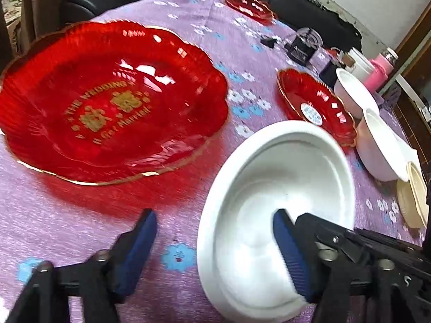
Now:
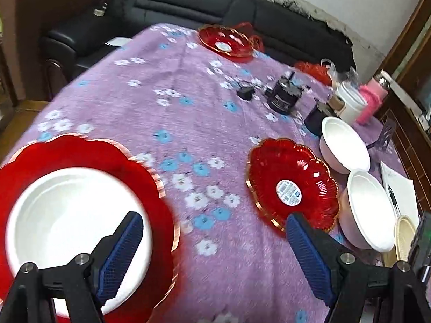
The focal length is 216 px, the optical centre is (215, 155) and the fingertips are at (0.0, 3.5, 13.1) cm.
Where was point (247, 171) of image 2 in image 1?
[277, 86]
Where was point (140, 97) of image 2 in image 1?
[179, 25]
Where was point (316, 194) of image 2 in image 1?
[335, 121]
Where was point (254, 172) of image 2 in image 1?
[282, 86]
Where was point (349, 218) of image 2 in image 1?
[368, 140]
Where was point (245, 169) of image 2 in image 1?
[273, 86]
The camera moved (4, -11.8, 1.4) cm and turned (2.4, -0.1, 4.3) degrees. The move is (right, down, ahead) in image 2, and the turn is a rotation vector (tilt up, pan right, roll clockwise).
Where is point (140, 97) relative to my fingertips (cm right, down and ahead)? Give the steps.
Same point in image 1: (179, 25)
Lens distortion: too large to triangulate
Depth ≈ 32.1 cm
Right of the camera ≈ -11.9 cm
Down from the camera ≈ -9.2 cm
From the fingertips = (right, down, depth) - fingertips = (-11.9, -9.2, 32.1) - (0.0, 3.5, 13.1) = (-11.9, -12.7, 19.0) cm
Between the fingers? no
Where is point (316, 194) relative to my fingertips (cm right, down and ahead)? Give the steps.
Same point in image 1: (335, 121)
Lens distortion: too large to triangulate
Depth ≈ 30.3 cm
Right of the camera ≈ 15.6 cm
Down from the camera ≈ 6.0 cm
From the fingertips = (right, down, depth) - fingertips = (15.6, 6.0, 30.3) - (0.0, 3.5, 13.1) = (15.6, 2.5, 17.2) cm
Between the fingers? no
